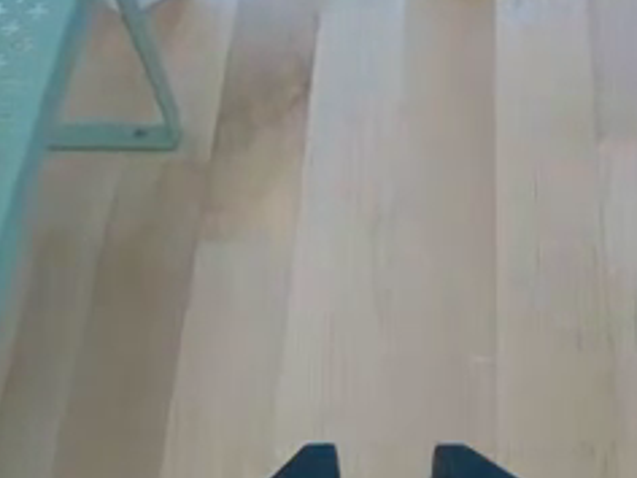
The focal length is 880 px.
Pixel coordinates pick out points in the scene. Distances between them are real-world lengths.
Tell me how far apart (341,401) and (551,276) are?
10.9cm

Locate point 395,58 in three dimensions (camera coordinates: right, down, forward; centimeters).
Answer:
(4.0, -9.3, 46.9)

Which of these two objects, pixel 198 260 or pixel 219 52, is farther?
pixel 219 52

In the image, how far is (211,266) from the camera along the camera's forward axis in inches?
16.38

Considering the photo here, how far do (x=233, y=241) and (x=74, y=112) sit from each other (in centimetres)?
12.8

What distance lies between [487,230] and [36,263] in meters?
0.22

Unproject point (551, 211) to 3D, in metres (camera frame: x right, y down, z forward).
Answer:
(0.107, -0.012, 0.407)

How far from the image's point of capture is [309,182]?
43.4cm

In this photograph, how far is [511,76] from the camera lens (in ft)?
1.48

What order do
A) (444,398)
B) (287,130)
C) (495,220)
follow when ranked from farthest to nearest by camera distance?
(287,130)
(495,220)
(444,398)

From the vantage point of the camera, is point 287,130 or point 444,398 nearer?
point 444,398

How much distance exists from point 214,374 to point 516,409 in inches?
5.19

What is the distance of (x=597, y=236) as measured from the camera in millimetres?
397

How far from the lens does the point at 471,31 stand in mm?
471

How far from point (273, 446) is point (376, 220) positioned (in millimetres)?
119

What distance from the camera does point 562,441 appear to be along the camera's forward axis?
1.147 feet

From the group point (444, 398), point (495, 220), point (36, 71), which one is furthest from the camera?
point (495, 220)

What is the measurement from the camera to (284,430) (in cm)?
36.8

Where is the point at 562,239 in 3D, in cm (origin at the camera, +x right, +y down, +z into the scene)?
(11.0, 0.1, 39.9)

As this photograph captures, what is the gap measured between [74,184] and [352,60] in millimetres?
159

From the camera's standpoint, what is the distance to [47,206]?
44.8cm

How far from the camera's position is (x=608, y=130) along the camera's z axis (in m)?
0.43

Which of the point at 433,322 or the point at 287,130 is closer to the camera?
the point at 433,322
